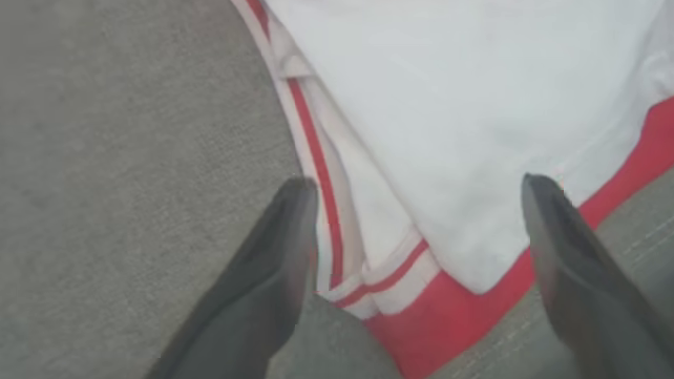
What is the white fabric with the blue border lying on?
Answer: A grey surface, but the border is red.
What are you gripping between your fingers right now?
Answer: Nothing, your fingers look open.
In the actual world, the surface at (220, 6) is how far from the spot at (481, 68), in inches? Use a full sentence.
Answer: The 3D distance between the surface at (220, 6) and the spot at (481, 68) comes to 3.6 in.
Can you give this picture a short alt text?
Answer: Folded white and red fabric below an open gripper
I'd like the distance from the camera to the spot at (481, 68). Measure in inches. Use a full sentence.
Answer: The spot at (481, 68) has a depth from the camera of 6.6 in.
